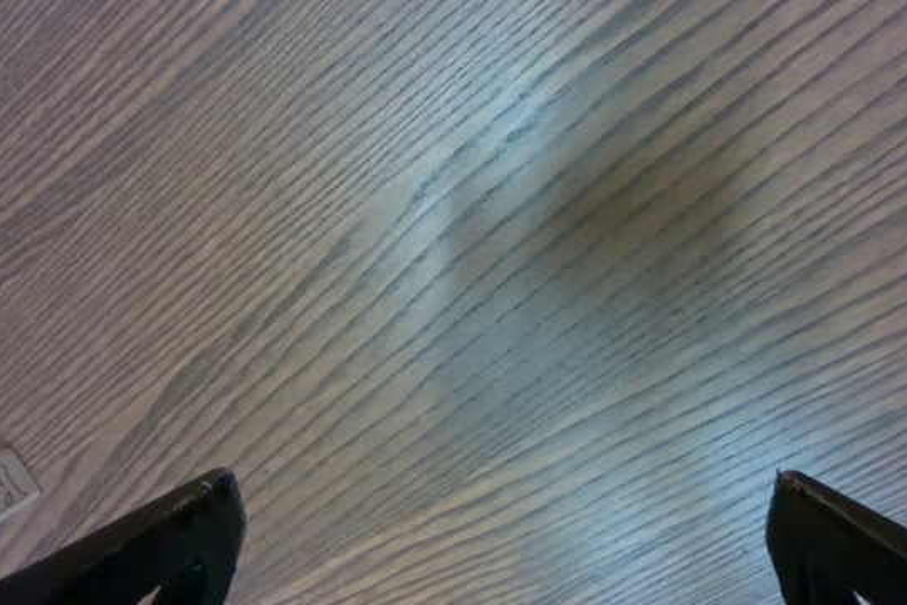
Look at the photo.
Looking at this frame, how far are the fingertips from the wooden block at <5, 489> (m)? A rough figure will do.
0.31 m.
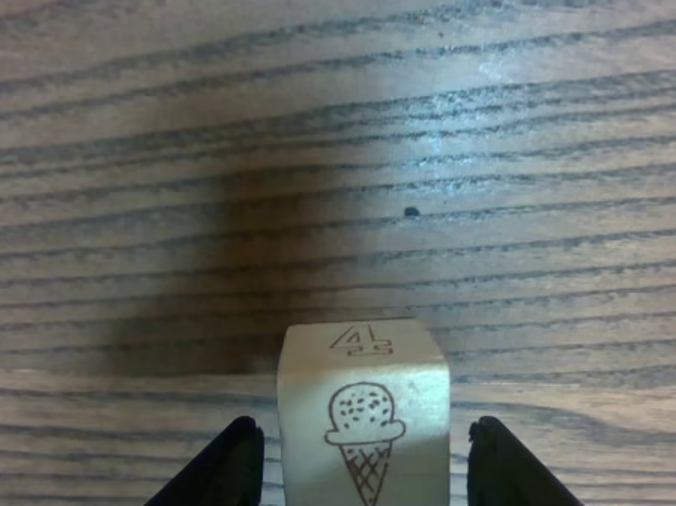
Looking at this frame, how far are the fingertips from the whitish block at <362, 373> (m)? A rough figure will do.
0.02 m.
